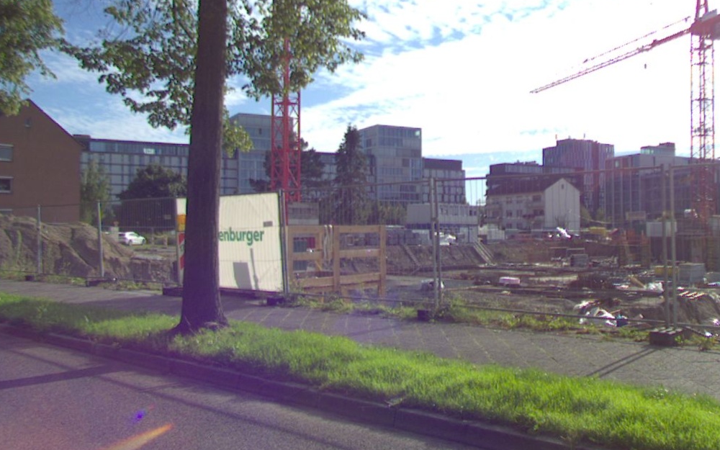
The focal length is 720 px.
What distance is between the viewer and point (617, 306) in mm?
31552

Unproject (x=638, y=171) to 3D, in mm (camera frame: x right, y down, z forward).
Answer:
(3223, -611, 8114)

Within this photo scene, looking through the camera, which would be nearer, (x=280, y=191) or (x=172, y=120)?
(x=172, y=120)

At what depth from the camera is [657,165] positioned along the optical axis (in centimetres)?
794

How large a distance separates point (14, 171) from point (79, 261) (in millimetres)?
25490

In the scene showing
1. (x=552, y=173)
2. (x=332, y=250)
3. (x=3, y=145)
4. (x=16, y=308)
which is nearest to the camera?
(x=552, y=173)

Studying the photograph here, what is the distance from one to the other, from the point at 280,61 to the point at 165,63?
194 centimetres

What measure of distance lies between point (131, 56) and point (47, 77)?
36.2 feet

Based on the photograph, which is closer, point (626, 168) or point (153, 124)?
point (626, 168)

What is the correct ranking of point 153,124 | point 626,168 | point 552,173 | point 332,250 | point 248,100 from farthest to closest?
point 332,250
point 153,124
point 248,100
point 552,173
point 626,168

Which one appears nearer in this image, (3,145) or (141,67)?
(141,67)

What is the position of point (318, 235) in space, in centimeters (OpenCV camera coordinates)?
(-82, 20, 1460)

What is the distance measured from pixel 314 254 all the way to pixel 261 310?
2578 mm

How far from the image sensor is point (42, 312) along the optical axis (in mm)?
11637

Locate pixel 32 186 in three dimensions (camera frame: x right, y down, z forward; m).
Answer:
(-29.18, -3.38, 66.09)

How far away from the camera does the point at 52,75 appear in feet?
66.9

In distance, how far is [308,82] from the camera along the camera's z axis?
11.0 m

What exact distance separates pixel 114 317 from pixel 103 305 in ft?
8.90

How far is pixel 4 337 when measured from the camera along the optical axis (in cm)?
1086

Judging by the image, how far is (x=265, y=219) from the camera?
13.0 metres

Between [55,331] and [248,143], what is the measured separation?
4104 millimetres

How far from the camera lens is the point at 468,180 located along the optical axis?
9892 millimetres

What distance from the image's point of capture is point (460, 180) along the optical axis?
32.6ft
